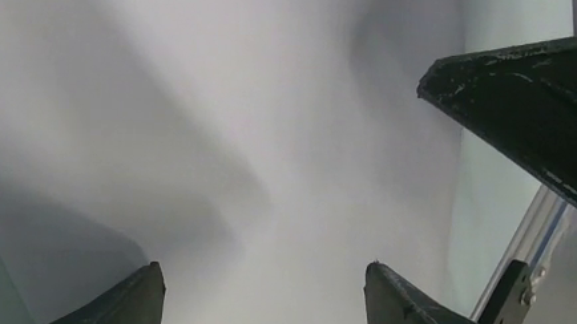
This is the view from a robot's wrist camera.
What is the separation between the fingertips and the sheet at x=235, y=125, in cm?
The gap from the gripper tips to the sheet at x=235, y=125 is around 4.3 cm.
